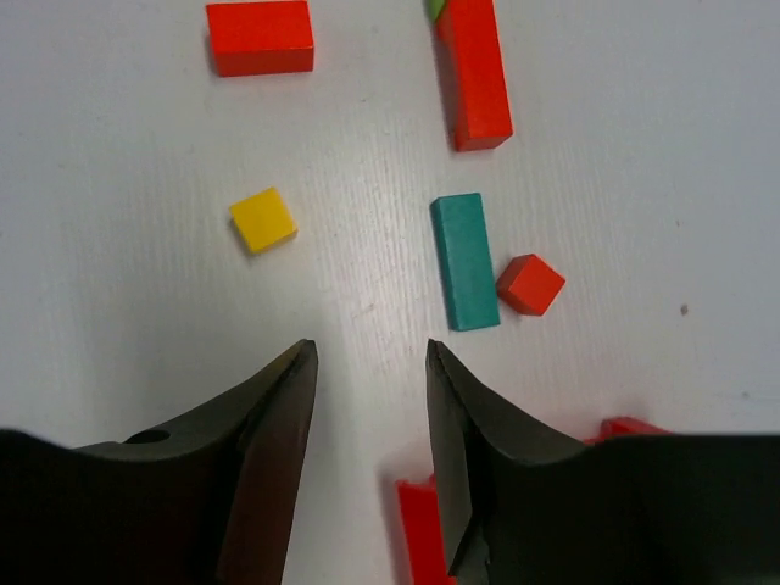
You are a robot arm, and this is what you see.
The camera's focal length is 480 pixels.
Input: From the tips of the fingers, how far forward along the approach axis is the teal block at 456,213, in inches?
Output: Roughly 4.7 inches.
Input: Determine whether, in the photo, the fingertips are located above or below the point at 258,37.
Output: Below.
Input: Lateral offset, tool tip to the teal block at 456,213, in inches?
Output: Right: 1.6 inches.
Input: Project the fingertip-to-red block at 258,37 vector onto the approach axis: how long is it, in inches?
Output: Roughly 6.4 inches.
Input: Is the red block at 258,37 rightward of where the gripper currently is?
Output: Nope.
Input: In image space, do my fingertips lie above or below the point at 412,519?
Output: Above.
